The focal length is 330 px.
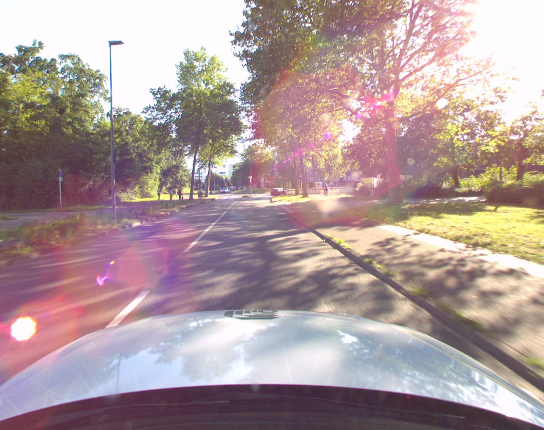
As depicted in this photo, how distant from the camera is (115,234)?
10883 mm

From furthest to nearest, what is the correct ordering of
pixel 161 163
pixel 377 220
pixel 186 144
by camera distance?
pixel 161 163
pixel 186 144
pixel 377 220

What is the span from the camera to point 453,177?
126 feet

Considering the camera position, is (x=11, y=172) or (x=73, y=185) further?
(x=73, y=185)

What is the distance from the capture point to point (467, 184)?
3352 cm

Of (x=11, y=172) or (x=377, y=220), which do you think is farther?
(x=11, y=172)

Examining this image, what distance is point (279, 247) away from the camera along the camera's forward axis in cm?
834

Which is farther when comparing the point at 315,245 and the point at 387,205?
the point at 387,205

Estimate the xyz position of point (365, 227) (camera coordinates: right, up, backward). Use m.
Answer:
(3.23, -0.39, -11.99)

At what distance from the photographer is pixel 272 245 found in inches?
344

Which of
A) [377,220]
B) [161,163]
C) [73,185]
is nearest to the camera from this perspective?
[377,220]

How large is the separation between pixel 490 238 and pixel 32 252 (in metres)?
11.1

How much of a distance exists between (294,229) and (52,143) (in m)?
23.8

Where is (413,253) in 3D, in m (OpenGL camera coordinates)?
(2.98, -0.78, -7.36)

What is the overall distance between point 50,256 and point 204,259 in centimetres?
366

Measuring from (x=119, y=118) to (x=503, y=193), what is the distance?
5162cm

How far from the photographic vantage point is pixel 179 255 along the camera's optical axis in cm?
717

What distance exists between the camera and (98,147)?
35644mm

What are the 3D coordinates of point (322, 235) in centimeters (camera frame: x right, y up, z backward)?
(153, -60, -1060)

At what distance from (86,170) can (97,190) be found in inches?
86.6

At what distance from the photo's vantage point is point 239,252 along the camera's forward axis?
7603 mm

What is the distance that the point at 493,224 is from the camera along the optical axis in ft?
36.2

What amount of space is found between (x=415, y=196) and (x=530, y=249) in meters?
24.8
